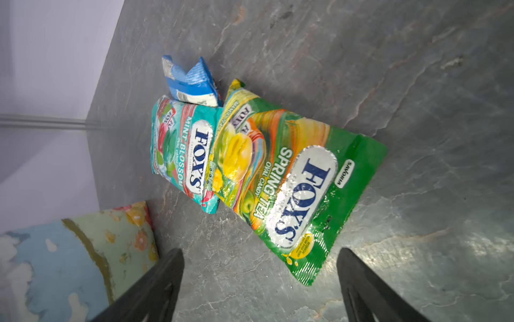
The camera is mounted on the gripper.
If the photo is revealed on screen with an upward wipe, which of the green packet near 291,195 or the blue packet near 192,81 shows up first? The green packet.
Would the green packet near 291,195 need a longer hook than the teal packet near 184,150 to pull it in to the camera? No.
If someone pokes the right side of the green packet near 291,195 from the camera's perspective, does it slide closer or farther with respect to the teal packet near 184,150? Closer.
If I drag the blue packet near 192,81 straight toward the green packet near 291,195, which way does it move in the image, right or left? Right.
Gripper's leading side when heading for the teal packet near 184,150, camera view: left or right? Left.
